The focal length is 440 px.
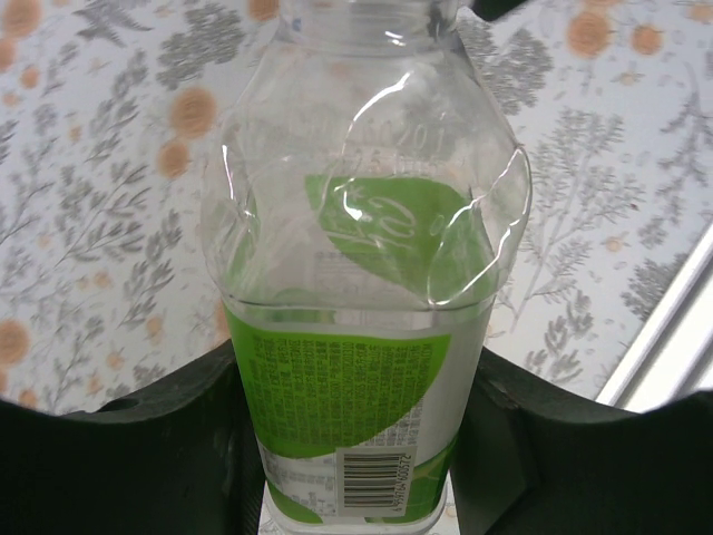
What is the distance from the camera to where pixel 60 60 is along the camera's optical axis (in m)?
0.382

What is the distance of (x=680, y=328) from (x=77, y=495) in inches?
14.12

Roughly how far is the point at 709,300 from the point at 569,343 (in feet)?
0.315

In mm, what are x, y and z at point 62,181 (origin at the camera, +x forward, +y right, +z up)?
(379, -254, 76)

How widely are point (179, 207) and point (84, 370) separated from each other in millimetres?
164

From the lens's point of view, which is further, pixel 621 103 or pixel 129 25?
pixel 129 25

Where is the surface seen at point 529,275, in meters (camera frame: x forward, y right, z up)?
(0.315, 0.128, -0.005)

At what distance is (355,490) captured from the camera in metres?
0.101

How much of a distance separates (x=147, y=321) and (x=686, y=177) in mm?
422

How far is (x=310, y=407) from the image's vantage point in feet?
0.278

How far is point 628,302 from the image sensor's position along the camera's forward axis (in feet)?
0.996

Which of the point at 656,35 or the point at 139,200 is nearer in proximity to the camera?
the point at 656,35

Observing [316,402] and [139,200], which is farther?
[139,200]

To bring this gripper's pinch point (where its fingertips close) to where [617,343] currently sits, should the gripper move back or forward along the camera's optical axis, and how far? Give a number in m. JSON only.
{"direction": "forward", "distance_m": 0.155}

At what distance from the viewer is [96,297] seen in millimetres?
371

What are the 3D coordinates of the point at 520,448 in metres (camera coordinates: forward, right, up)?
(0.064, 0.025, -0.026)

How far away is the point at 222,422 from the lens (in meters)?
0.090

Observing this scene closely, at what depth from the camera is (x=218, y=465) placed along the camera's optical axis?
88 millimetres

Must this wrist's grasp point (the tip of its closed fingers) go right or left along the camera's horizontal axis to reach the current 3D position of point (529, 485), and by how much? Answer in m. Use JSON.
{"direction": "right", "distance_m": 0.024}

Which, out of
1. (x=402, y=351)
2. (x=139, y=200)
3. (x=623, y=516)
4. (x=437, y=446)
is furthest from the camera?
(x=139, y=200)

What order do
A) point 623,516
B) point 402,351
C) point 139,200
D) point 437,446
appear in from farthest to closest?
point 139,200, point 437,446, point 402,351, point 623,516

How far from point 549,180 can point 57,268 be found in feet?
1.347

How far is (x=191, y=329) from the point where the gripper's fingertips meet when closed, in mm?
248

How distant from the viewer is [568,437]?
49mm

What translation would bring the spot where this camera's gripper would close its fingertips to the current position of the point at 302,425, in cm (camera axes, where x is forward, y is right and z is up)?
(-6.1, -1.1, -1.3)

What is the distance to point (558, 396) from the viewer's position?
8.0cm

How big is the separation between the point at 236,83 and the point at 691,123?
33.8 cm
